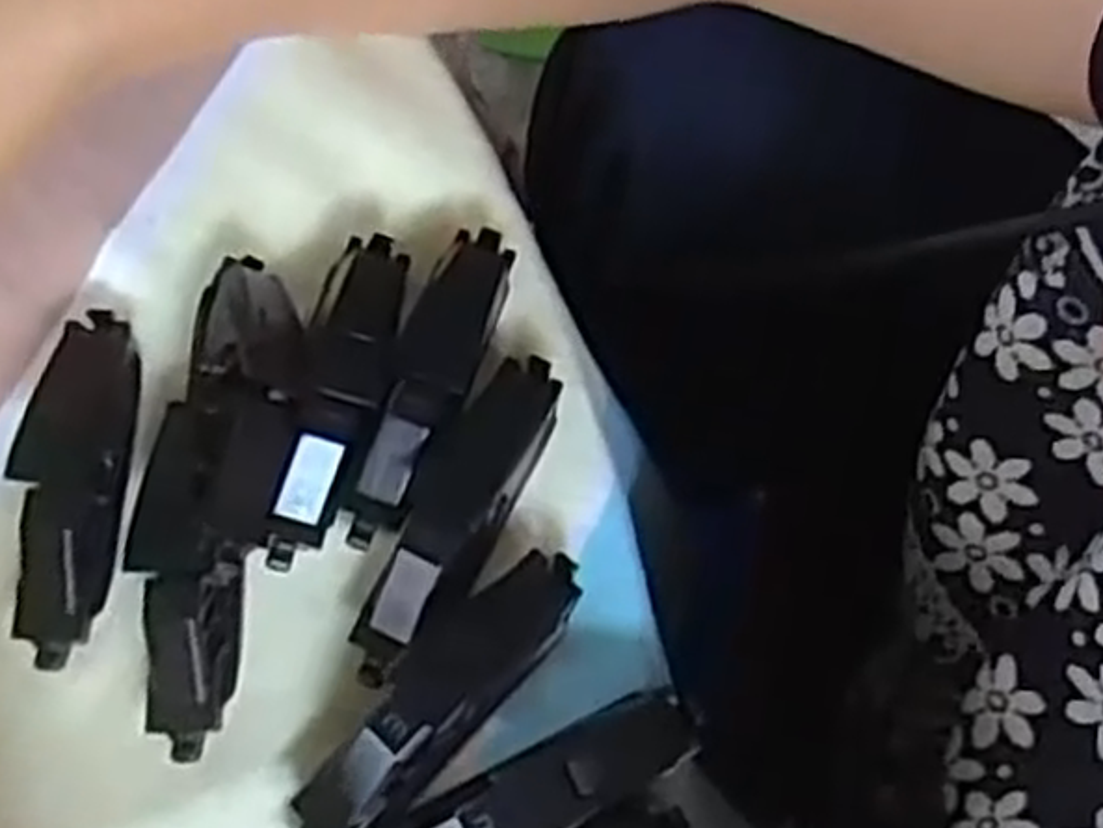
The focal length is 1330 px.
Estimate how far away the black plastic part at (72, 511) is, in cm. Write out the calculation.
Endpoints: (91, 309), (38, 669)
Real span ~ 8.4 cm
Span in pixels = sqrt((91 - 38)**2 + (669 - 309)**2) = 364 px
Distance = focal length * real span / span in pixels = 1330 * 8.4 / 364 = 30.7 cm
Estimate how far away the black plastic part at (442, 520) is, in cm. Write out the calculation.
Endpoints: (534, 355), (367, 681)
Real span ~ 8.3 cm
Span in pixels = sqrt((534 - 367)**2 + (681 - 355)**2) = 366 px
Distance = focal length * real span / span in pixels = 1330 * 8.3 / 366 = 30.2 cm
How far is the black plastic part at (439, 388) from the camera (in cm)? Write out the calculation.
Endpoints: (494, 229), (354, 546)
Real span ~ 8.2 cm
Span in pixels = sqrt((494 - 354)**2 + (546 - 229)**2) = 347 px
Distance = focal length * real span / span in pixels = 1330 * 8.2 / 347 = 31.4 cm
